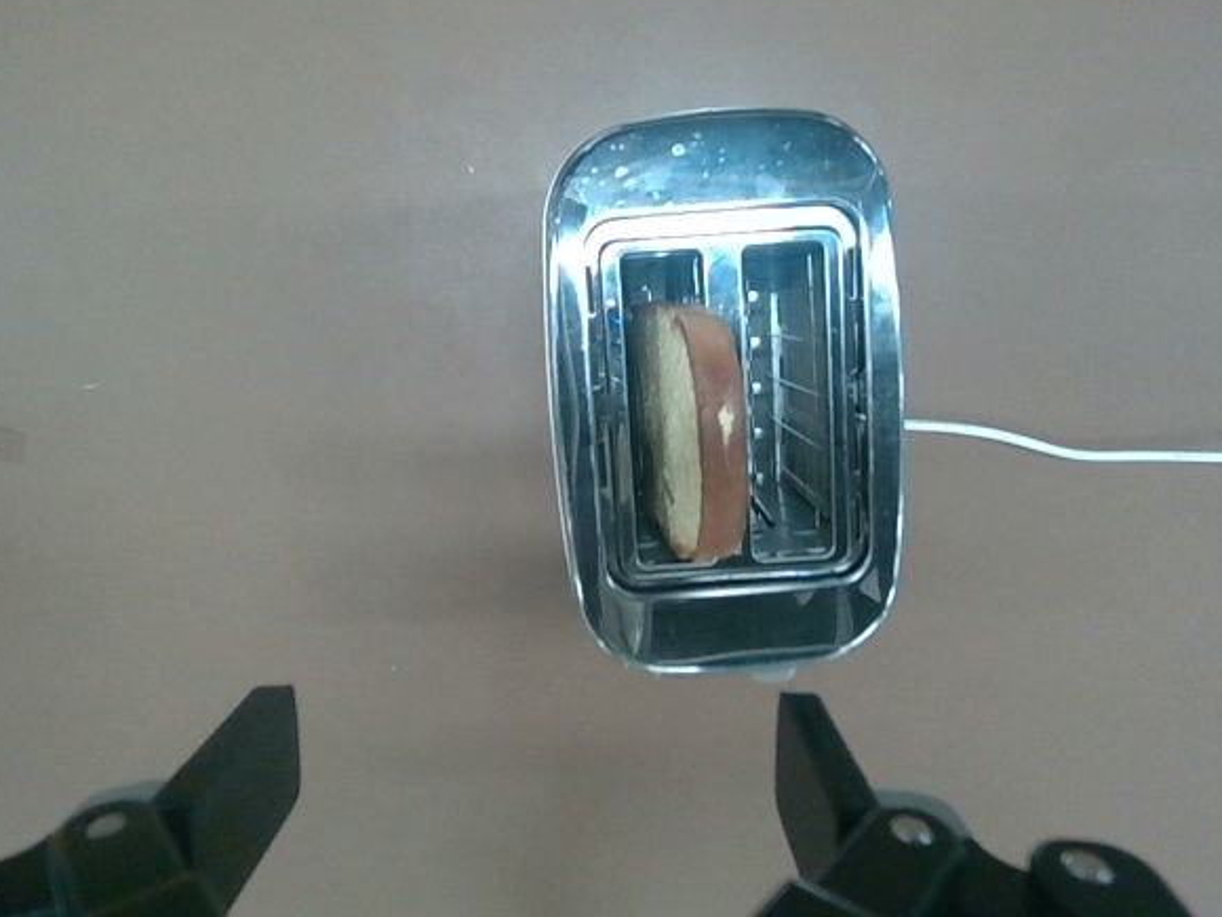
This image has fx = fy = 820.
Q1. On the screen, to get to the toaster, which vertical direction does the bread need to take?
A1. up

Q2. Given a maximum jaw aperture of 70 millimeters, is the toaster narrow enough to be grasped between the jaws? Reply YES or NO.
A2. NO

